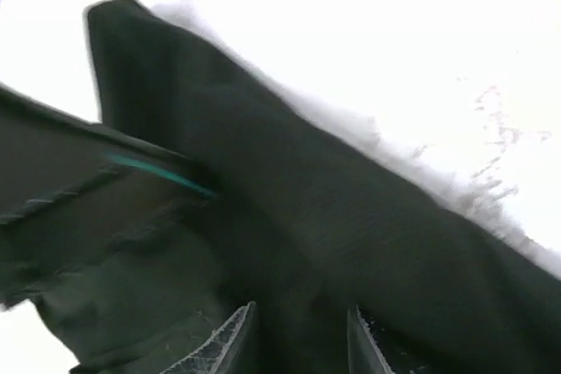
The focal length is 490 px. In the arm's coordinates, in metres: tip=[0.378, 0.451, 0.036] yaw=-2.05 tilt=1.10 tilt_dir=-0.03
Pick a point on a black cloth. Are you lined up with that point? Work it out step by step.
Black cloth: pixel (315, 230)
Spot straight below the gripper: (326, 315)
Offset right in the image ≈ 0.000 m
Offset up in the image ≈ 0.027 m
Image right, in the arm's axes = (cos(yaw), sin(yaw)) = (cos(-2.05), sin(-2.05)) = (-0.461, -0.887)
Image up, in the arm's axes = (-sin(yaw), cos(yaw)) = (0.887, -0.461)
Move = offset right × image right + offset up × image up = 0.000 × (-0.461, -0.887) + 0.027 × (0.887, -0.461) = (0.024, -0.012) m
Goal = tip + move = (0.378, 0.451) + (0.024, -0.012) = (0.402, 0.439) m
Distance to move = √(0.024² + (-0.012)²) = 0.027 m
Lined up (within 0.02 m)? 0.027 ≥ 0.02, so no
